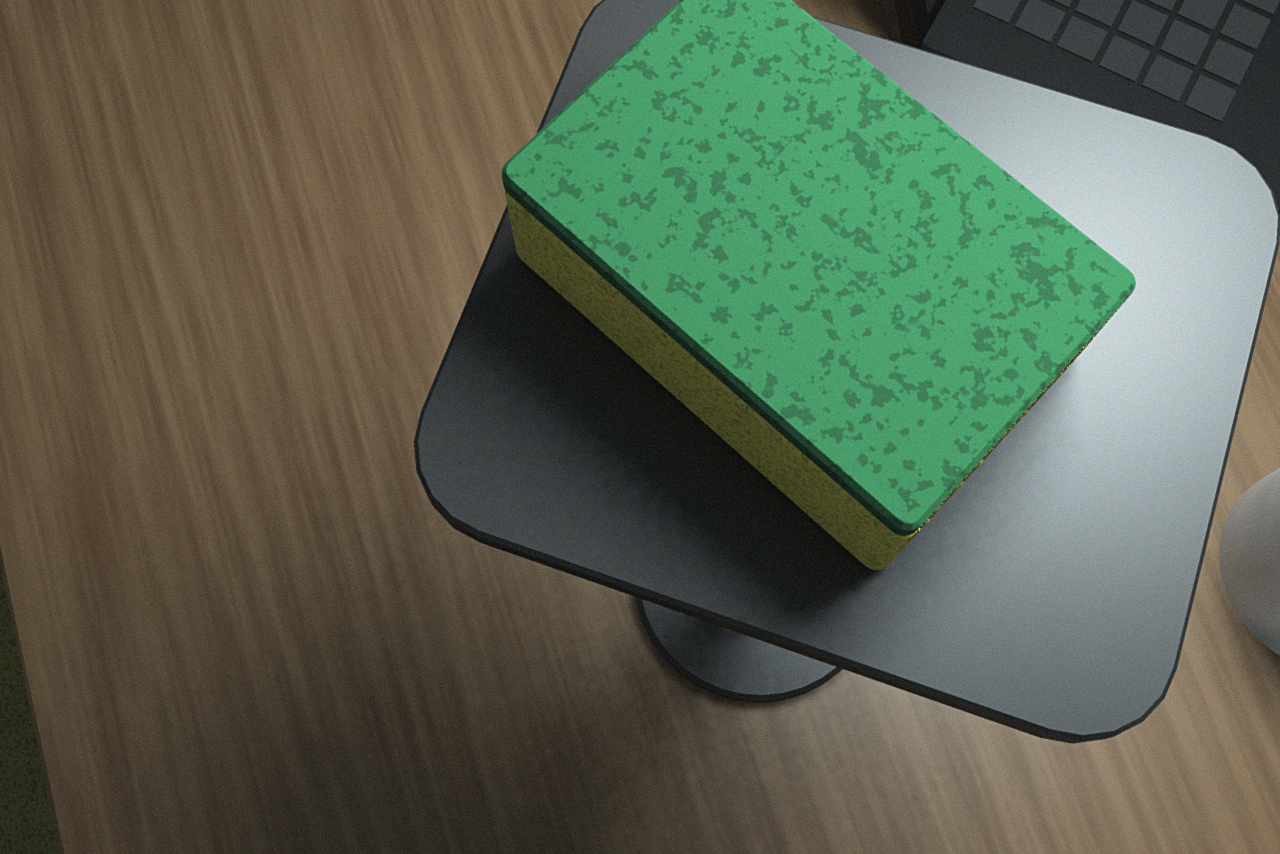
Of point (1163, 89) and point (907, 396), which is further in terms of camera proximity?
point (1163, 89)

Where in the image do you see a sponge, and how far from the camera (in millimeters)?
(808,261), 256 millimeters

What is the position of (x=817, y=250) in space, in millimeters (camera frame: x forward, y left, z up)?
(256, -31, 31)

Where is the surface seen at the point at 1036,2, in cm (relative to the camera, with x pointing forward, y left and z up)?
(60.4, -16.5, 17.7)

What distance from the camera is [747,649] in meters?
0.53

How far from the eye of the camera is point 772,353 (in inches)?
9.87

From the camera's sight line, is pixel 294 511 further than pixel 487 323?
Yes

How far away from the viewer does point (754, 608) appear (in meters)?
0.27

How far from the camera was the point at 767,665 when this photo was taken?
20.81 inches

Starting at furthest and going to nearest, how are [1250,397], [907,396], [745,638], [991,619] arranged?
[1250,397] > [745,638] > [991,619] > [907,396]

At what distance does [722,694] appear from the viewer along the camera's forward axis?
0.53 meters

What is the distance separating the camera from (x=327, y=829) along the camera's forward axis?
1.703 ft

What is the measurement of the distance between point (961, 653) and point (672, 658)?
26.5cm

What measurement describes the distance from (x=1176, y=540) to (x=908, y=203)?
0.09 metres

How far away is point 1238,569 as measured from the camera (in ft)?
1.74

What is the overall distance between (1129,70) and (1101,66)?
0.45 inches

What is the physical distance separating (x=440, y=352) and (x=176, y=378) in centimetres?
10.4

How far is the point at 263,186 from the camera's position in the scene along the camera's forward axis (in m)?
0.59
